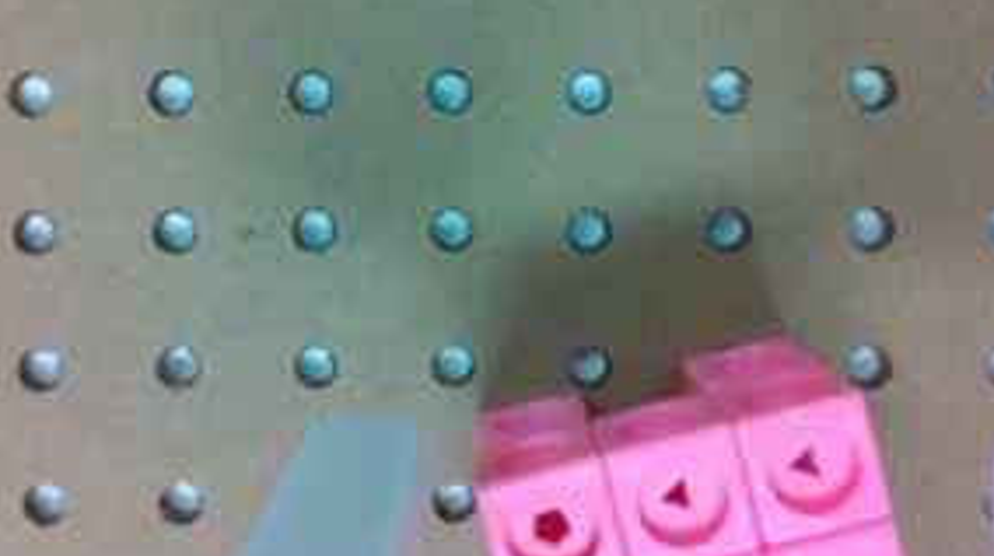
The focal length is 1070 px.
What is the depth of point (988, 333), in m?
0.195
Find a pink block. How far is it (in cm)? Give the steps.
Location: (670, 452)
Edge pixels: (613, 502), (741, 467)
Span in pixels = √((741 - 613)² + (502 - 467)²) = 133 px
Actual span ≈ 1.9 cm
Depth = focal length × actual span / span in pixels = 1070 × 1.9 / 133 = 15.3 cm
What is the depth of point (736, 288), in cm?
19.5
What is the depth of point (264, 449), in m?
0.199
